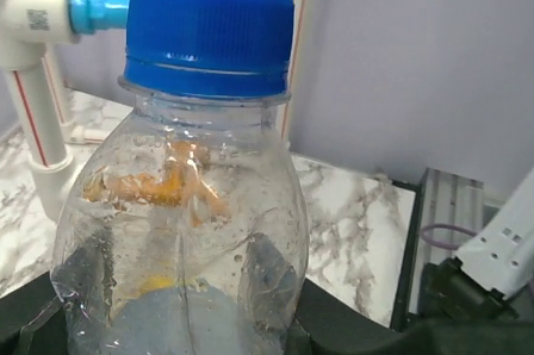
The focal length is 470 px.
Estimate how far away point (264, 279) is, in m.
0.083
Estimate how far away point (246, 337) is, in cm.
8.1
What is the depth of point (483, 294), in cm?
48.3
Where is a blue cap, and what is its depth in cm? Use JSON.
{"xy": [204, 38], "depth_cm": 7.2}
